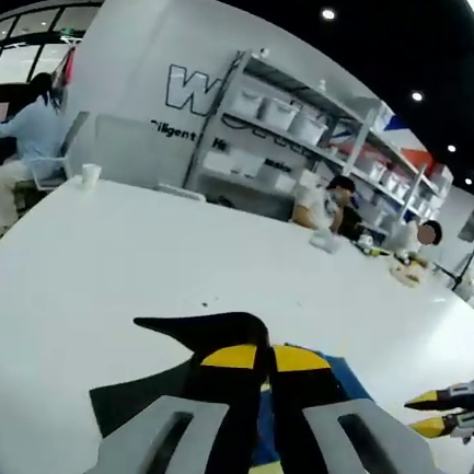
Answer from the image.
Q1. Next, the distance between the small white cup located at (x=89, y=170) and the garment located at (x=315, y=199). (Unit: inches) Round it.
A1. Around 69in

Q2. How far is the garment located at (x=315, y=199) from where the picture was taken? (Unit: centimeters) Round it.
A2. Around 198cm

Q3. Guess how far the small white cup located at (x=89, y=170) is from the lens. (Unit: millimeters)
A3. Around 533mm

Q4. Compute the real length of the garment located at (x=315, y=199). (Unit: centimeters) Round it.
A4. Around 39cm

